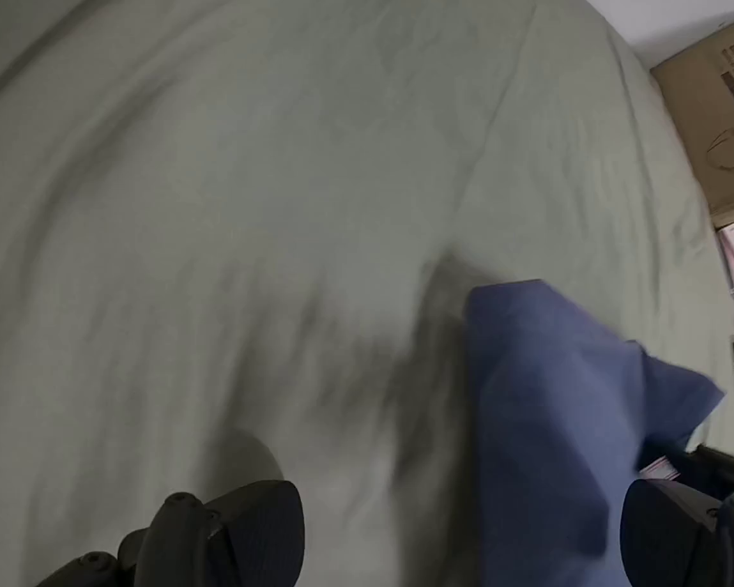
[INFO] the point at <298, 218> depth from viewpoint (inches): 5.5
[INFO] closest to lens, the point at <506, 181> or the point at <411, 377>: point at <411, 377>
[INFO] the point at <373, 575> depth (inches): 4.3
